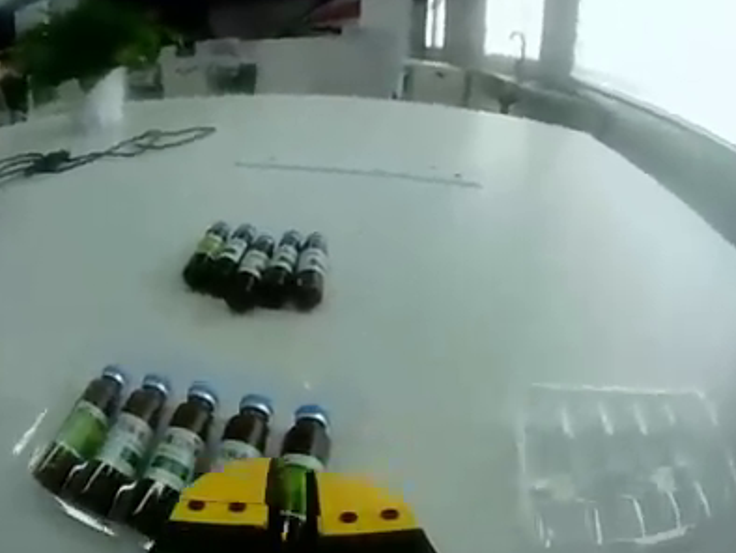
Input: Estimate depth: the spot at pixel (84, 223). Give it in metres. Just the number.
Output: 0.316
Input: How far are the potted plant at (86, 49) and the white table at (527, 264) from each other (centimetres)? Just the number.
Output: 83.5
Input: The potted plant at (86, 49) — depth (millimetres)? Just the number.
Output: 537
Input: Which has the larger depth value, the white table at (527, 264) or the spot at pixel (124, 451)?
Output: white table at (527, 264)
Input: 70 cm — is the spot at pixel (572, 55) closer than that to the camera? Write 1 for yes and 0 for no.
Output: 0
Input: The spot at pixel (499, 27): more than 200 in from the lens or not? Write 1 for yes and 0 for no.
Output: 0
